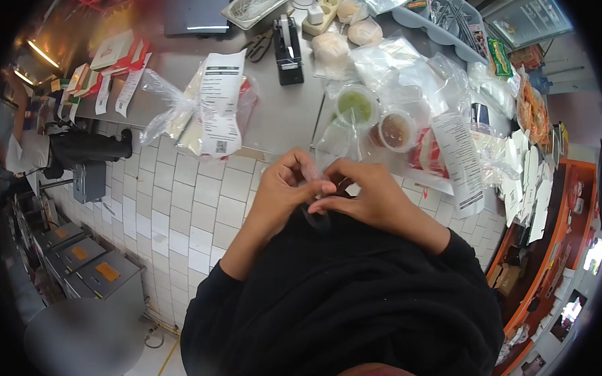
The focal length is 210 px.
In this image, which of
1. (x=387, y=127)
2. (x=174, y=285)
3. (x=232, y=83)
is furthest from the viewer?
(x=174, y=285)

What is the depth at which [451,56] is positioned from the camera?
44.2 cm

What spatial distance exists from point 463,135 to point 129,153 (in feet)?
6.923

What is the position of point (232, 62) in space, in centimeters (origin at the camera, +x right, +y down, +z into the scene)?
(-13.1, -23.8, 32.2)

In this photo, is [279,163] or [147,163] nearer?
[279,163]

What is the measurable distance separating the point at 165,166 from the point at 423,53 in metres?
1.715

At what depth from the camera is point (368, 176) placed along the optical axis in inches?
8.85

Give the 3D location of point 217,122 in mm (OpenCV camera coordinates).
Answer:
(-148, -116, 328)

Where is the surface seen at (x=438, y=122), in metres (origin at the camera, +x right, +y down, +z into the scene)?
(0.295, -0.140, 0.353)

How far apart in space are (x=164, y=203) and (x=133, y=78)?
4.005 feet

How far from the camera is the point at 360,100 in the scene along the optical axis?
0.370m

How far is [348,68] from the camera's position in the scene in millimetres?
443

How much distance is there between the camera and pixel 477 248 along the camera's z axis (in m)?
1.494

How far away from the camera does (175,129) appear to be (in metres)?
0.349

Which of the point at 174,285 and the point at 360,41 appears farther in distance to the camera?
the point at 174,285

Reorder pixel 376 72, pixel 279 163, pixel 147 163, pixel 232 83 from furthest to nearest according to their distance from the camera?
pixel 147 163
pixel 376 72
pixel 232 83
pixel 279 163

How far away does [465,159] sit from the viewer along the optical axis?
306 mm

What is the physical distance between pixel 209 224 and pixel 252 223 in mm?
1336

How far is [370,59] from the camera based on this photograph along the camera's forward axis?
39.2 centimetres

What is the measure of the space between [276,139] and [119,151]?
1831 millimetres

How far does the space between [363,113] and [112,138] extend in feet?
7.172

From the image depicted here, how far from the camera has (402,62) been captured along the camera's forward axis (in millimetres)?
425

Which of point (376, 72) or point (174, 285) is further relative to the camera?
point (174, 285)
